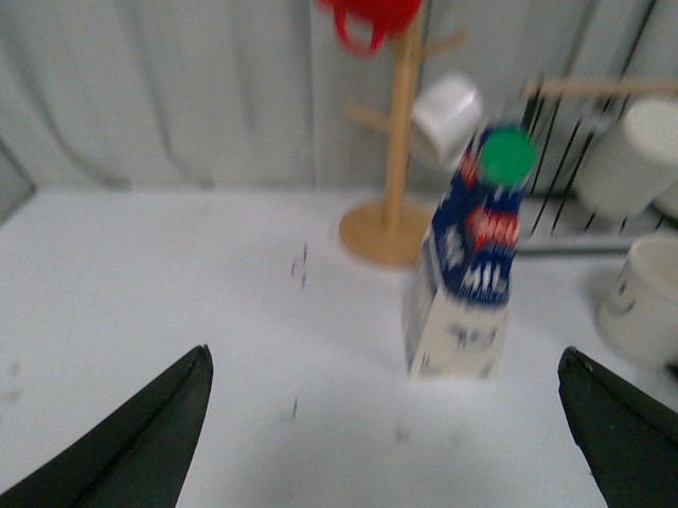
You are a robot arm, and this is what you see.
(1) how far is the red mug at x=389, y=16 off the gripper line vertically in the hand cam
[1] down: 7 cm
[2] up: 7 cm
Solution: [2]
